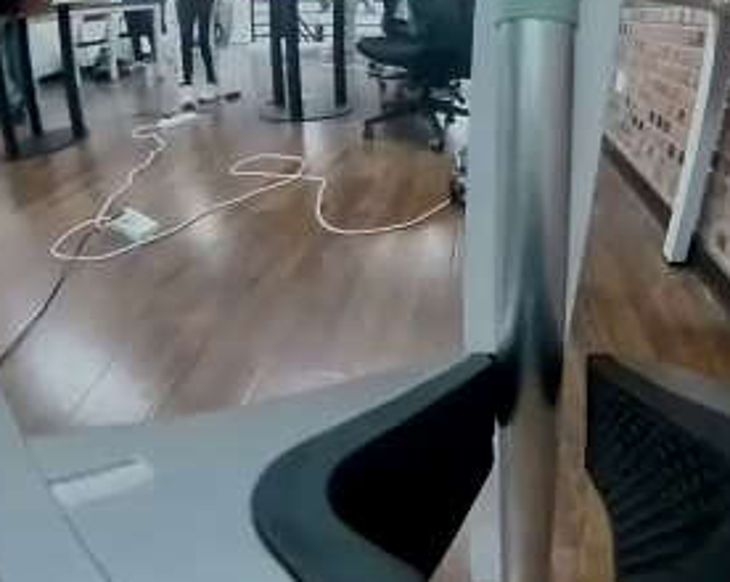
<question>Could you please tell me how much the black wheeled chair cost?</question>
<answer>Sorry, I can't tell from the photo.</answer>
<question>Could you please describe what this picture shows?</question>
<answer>It shows an indoor room with a shiny wooden floor, a white cable winding across it, dark table legs and a black wheeled chair in the background, a brick wall on the right, and a metal pole in the foreground.</answer>
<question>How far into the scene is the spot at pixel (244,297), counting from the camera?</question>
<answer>1038 millimetres</answer>
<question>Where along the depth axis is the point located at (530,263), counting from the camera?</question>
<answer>93 millimetres</answer>
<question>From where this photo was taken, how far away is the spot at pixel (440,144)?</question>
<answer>1711 millimetres</answer>
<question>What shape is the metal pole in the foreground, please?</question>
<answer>It is a long, straight cylinder.</answer>
